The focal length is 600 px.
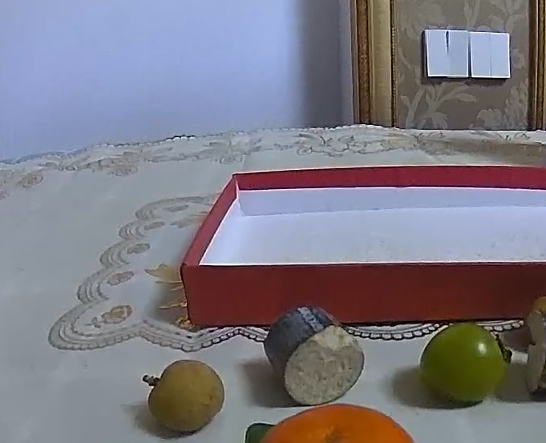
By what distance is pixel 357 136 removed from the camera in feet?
2.53

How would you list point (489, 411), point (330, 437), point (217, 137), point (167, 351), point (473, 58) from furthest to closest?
point (473, 58) → point (217, 137) → point (167, 351) → point (489, 411) → point (330, 437)

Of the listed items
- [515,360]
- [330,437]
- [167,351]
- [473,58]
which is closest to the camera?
[330,437]

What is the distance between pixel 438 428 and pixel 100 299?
0.723 ft

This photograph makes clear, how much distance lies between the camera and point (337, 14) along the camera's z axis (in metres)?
1.08

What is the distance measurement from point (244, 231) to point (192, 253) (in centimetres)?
12.4

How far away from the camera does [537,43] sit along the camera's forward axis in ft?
3.43

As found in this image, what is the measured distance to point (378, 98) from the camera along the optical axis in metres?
1.04

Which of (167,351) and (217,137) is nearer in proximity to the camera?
(167,351)

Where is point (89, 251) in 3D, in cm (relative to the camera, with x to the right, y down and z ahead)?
(-13.8, 1.9, 43.7)

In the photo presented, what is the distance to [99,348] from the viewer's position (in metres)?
0.29

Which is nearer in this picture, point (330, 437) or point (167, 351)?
point (330, 437)

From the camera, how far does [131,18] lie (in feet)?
3.41

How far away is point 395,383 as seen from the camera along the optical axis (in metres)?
0.25

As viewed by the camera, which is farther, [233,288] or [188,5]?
[188,5]

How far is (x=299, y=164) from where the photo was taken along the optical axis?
629 mm

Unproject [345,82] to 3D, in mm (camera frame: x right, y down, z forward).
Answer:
(130, -262, 1098)

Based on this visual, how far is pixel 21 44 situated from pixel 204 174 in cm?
63.7

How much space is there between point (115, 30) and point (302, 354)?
962mm

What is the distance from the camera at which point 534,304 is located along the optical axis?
0.27 m

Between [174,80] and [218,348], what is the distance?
0.88 m

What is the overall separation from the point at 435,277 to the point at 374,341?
1.71 inches

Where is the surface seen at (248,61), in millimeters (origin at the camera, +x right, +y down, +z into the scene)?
(-49, -300, 1092)
